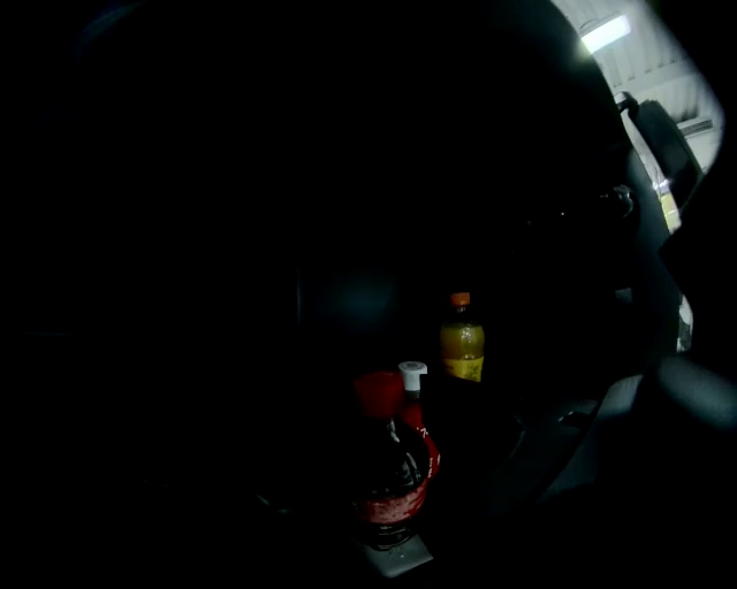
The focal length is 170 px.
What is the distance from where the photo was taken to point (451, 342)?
210mm

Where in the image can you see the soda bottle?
(386, 476)

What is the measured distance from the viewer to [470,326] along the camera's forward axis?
20.6 centimetres

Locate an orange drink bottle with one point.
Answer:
[463,339]

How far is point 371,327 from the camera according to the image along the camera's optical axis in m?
0.267

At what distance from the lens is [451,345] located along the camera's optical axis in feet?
0.685

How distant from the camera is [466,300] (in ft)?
0.707

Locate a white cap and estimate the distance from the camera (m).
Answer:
(413, 387), 0.148 m

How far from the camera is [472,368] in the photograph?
196 mm

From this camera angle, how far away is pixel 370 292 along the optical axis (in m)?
0.269

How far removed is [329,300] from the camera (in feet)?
0.819

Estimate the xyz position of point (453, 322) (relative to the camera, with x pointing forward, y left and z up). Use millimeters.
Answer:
(214, -108, -40)
